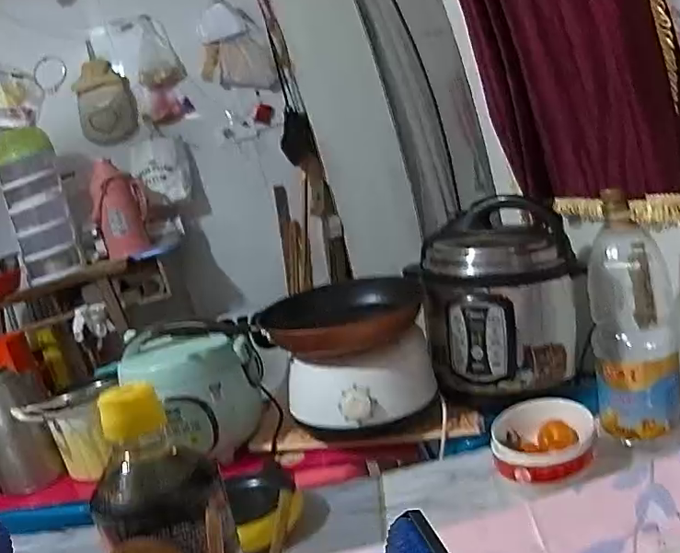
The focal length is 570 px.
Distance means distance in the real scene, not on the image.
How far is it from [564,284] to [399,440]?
328mm

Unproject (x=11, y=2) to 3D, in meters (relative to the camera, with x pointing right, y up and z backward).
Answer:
(-1.351, 1.312, -2.028)

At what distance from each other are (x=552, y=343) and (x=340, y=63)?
5.232ft

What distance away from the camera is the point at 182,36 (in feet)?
7.04

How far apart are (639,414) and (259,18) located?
2.08 metres

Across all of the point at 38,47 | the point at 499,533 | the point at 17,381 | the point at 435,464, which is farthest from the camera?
the point at 38,47

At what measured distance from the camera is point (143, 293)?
200.5 cm

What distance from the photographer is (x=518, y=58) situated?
0.88 m

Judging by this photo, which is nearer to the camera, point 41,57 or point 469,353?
point 469,353

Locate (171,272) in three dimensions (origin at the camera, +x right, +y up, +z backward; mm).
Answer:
(-658, 21, -2165)

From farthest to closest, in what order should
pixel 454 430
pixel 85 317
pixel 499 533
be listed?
pixel 85 317 → pixel 454 430 → pixel 499 533

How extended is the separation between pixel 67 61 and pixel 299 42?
3.239 feet

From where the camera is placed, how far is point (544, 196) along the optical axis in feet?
3.02

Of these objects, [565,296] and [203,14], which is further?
[203,14]

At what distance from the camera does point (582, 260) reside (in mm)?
819

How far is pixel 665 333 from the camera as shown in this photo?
1.902 ft

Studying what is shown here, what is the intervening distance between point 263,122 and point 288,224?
1.416ft

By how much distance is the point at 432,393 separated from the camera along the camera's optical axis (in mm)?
811

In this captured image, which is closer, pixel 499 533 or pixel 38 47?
pixel 499 533

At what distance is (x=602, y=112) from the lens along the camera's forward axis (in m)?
0.70

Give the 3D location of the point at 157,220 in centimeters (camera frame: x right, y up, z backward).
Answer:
(-69.7, 23.0, -212.5)

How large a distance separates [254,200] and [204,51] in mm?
660

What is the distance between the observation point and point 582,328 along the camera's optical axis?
32.03 inches
